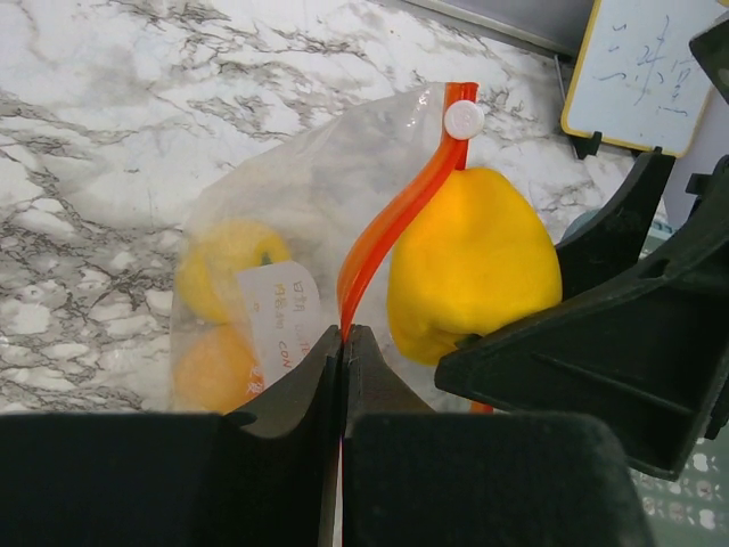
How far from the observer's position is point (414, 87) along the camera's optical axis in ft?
1.65

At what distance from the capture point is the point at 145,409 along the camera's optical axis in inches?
12.58

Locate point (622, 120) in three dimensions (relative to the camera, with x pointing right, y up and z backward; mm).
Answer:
(352, 221, -613)

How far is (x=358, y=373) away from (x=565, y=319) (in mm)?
82

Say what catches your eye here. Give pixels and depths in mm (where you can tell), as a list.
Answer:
- white slider [465,120]
- orange zipper strip [393,223]: 145 mm
- orange fruit [210,370]
- zip-top bag [286,206]
- smaller yellow fruit [227,262]

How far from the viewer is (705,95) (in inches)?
26.75

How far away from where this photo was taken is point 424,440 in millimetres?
32

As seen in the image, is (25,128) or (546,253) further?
(25,128)

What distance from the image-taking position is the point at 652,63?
601 millimetres

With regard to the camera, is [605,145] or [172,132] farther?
[605,145]

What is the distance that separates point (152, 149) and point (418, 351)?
29.5 cm

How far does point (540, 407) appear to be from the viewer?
0.513ft

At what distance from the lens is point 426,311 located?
0.16m

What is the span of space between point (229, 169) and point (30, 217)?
5.82 inches

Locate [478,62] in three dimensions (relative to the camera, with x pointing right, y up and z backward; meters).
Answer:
(0.140, 0.276, -0.563)

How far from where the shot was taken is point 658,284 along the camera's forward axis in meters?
0.13

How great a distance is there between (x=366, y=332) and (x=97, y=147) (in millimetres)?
312

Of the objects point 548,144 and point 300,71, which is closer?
point 300,71
